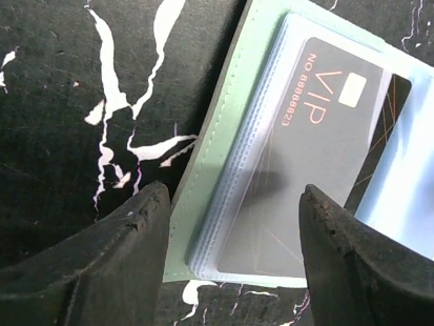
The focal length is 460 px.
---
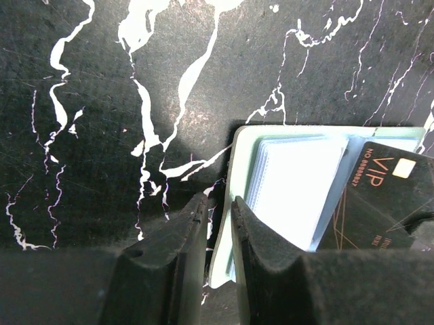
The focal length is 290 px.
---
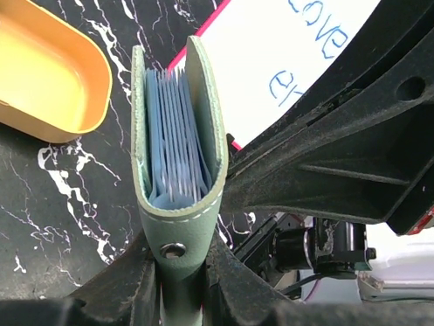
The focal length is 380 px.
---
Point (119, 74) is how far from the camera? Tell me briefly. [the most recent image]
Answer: About 42.9 cm from the camera.
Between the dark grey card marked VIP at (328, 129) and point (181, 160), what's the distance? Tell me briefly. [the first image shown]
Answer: That's roughly 5.4 cm.
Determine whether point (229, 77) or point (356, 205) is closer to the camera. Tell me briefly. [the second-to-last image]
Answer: Point (229, 77) is in front.
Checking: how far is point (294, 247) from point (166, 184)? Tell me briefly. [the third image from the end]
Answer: About 5.7 cm, straight-line.
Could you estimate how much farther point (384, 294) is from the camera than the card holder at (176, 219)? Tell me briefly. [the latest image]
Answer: That's about 72.7 cm.
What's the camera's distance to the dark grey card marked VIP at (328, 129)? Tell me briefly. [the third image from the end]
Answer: Maybe 16.1 cm.
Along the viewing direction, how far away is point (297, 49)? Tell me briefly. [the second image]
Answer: The depth is 13.7 cm.
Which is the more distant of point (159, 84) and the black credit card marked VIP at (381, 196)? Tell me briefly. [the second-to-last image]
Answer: Farther: the black credit card marked VIP at (381, 196)
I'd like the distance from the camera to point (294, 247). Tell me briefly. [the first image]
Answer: 17.4 cm.
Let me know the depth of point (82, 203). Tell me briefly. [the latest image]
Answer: It's roughly 35.5 cm from the lens.
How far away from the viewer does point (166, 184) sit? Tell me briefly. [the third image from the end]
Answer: Maybe 15.2 cm.
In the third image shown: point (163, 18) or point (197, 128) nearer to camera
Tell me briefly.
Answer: Point (197, 128) is closer to the camera.
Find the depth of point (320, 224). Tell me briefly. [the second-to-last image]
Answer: It's 18.8 cm away.
